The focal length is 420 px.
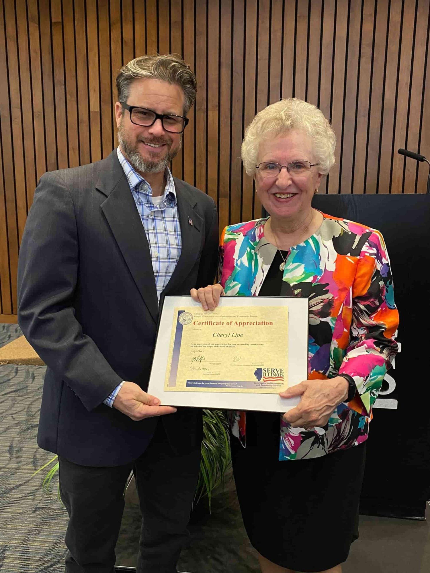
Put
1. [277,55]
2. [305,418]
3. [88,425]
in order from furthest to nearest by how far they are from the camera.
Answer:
[277,55] > [88,425] > [305,418]

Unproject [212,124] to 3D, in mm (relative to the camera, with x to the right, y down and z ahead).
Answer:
(-26, -1934, 5047)

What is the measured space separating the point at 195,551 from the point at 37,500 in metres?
1.03

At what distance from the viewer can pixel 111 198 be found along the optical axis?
132cm

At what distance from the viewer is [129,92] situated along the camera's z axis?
1.38 meters

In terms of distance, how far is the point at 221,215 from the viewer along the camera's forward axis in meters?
5.19

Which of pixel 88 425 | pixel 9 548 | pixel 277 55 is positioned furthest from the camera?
pixel 277 55

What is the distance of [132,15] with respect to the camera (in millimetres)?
4914

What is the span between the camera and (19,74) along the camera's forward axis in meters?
5.28

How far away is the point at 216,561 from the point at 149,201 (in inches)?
69.3

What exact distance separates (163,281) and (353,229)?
642 millimetres

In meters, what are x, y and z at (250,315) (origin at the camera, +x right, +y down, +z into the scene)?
(0.11, 0.09, 1.29)

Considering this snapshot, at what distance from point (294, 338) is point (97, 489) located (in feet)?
2.66

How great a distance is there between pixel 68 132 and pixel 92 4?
1474 mm

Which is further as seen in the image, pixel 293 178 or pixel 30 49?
pixel 30 49

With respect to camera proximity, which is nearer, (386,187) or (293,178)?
(293,178)

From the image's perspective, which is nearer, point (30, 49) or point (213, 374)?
point (213, 374)

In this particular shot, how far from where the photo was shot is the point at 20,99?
5363mm

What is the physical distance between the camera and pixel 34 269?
4.04ft

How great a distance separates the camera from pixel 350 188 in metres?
4.95

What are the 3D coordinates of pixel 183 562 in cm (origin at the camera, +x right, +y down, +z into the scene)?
(-15, 134, 205)

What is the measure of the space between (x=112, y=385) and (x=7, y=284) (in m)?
5.21

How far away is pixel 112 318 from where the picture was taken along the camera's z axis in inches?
52.3
